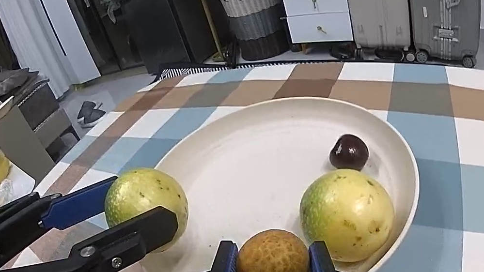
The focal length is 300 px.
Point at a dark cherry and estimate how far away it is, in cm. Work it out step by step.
Position in the image: (350, 152)
Endpoints: (331, 150), (369, 153)
Apparent size = √((369 − 331)² + (153 − 150)²) = 38 px
True size ≈ 3.0 cm
Distance = focal length × true size / apparent size = 300 × 3.0 / 38 = 23.7 cm
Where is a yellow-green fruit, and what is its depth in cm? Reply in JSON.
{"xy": [348, 211], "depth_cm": 14.4}
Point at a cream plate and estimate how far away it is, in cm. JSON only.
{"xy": [245, 169], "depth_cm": 26.3}
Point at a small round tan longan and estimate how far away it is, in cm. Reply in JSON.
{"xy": [272, 265], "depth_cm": 11.4}
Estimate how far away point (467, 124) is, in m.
0.240
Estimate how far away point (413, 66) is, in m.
0.341
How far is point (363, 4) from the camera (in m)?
1.302
